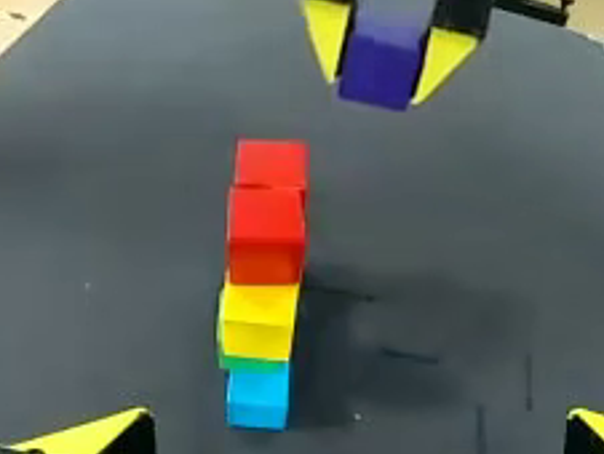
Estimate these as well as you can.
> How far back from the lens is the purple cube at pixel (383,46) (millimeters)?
Estimated at 222mm.
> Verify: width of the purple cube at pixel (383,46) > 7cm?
Nope.
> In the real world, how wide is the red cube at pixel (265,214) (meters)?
I'd put it at 0.029m.
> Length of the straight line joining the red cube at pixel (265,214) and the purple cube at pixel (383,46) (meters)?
0.083m
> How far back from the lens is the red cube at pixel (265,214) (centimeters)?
I'd say 22.4cm.
